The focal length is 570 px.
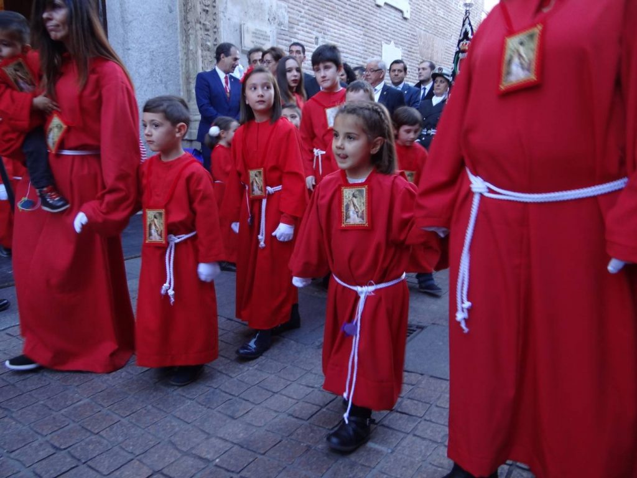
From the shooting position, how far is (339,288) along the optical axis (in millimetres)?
2896

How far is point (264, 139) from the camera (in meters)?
3.92

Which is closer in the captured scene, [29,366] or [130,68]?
[29,366]

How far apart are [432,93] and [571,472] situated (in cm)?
701

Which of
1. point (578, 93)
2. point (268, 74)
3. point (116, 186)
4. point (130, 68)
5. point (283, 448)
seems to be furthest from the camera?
point (130, 68)

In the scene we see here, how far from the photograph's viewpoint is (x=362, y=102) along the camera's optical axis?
286 cm

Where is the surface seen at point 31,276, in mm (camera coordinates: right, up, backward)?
(-1745, -225, -3473)

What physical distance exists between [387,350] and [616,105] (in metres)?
1.48

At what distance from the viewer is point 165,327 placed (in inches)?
133

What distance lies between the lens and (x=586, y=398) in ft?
5.90

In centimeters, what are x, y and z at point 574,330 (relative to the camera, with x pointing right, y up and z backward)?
(81, -29, -182)

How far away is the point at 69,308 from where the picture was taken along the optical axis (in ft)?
11.5

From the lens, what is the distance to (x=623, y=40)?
170 centimetres

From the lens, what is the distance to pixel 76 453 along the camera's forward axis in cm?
268

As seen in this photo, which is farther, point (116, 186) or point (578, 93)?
point (116, 186)

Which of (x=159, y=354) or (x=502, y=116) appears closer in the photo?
(x=502, y=116)

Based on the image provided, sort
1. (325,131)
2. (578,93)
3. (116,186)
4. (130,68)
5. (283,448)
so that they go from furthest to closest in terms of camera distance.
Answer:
(130,68)
(325,131)
(116,186)
(283,448)
(578,93)

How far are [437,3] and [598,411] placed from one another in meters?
18.1

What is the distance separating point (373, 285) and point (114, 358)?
184 cm

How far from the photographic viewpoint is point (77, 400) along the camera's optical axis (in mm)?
3184

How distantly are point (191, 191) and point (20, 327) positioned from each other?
1.47 m

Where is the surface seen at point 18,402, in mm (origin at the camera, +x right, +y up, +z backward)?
(-1658, -902, -3156)

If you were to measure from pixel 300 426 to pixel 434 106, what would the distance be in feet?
17.9
